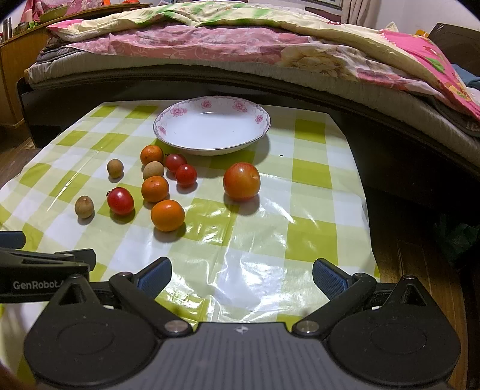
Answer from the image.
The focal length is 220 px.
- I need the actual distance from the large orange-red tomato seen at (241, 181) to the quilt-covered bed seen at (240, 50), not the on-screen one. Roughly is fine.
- About 26 cm apart.
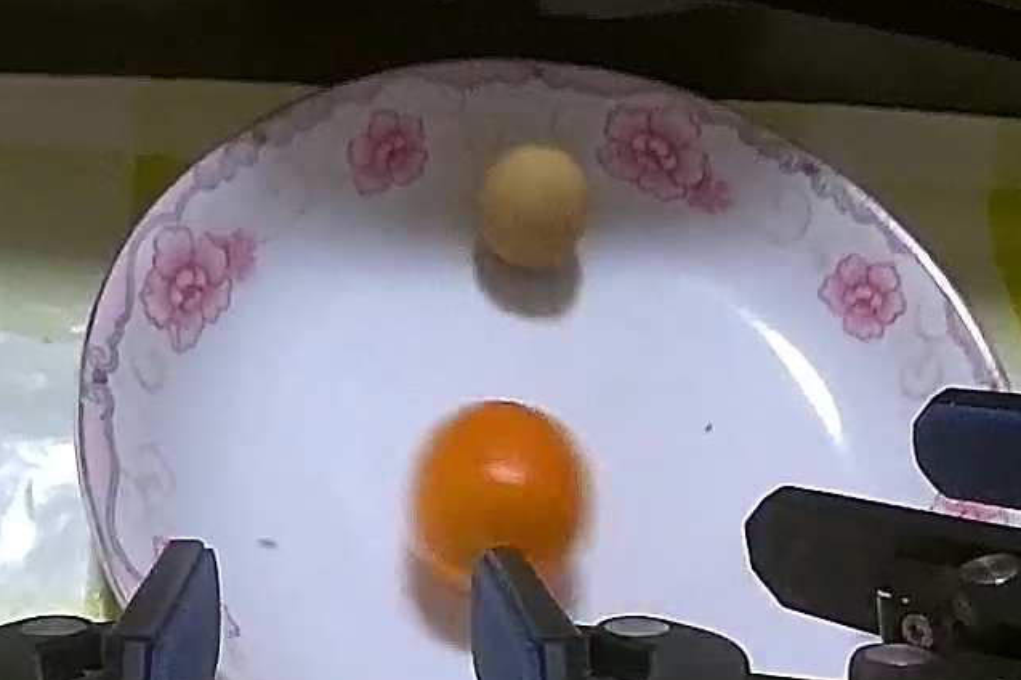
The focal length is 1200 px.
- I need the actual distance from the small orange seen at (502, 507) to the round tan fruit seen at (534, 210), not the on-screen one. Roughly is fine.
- About 8 cm apart.
